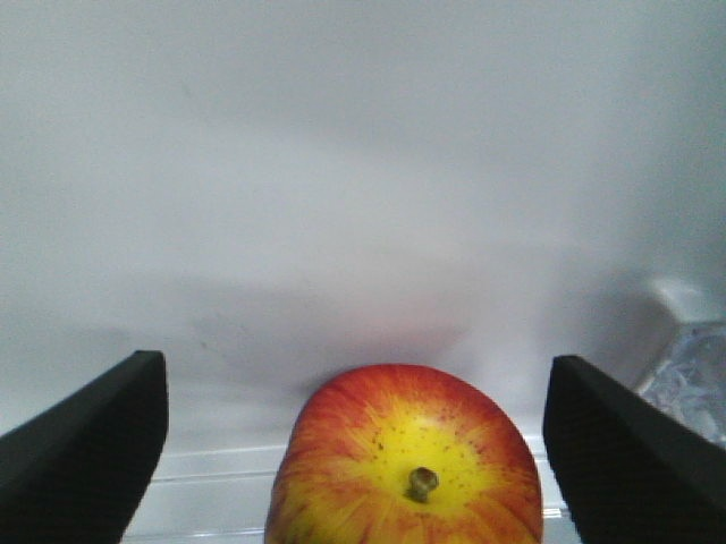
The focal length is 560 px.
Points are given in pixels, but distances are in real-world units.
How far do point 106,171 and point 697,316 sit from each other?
18.4 centimetres

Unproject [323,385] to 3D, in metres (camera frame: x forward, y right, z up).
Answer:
(0.178, -0.013, -0.041)

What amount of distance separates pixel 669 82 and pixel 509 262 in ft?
0.212

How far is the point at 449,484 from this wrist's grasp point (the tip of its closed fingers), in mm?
40

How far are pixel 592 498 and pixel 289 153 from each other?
0.106 metres

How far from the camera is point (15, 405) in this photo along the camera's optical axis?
0.627 feet

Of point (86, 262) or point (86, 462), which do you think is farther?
point (86, 262)

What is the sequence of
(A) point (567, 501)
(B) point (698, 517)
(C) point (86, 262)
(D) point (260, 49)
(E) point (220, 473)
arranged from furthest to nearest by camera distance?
(E) point (220, 473)
(C) point (86, 262)
(D) point (260, 49)
(A) point (567, 501)
(B) point (698, 517)

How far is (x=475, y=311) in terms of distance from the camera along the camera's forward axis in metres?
0.185

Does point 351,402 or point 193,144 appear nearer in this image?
point 193,144

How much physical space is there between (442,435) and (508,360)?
0.176ft

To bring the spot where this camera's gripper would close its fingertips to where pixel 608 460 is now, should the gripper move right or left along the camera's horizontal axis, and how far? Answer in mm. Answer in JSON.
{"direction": "right", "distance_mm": 34}

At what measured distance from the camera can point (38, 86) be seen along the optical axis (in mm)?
131

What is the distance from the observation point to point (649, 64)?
0.457ft

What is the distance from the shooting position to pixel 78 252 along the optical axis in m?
0.160

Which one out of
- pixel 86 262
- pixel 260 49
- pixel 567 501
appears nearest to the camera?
pixel 567 501

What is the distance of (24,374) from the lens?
0.184 metres

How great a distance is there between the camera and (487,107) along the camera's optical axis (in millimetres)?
142

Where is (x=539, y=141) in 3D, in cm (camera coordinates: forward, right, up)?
(15.0, 4.6, 3.1)

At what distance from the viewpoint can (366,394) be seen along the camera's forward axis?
0.168m

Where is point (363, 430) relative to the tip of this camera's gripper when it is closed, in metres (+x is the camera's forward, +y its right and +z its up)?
(0.036, -0.001, -0.018)

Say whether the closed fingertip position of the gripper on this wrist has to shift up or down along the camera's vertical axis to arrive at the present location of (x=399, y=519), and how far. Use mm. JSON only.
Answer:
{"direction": "down", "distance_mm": 31}

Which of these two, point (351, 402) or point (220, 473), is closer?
point (351, 402)

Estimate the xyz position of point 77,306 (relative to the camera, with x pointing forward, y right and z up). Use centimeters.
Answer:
(17.1, -8.8, -1.5)

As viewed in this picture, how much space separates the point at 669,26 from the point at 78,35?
137 mm

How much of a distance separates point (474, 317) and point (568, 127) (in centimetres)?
6.9

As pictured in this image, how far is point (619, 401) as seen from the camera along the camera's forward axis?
3.70 inches
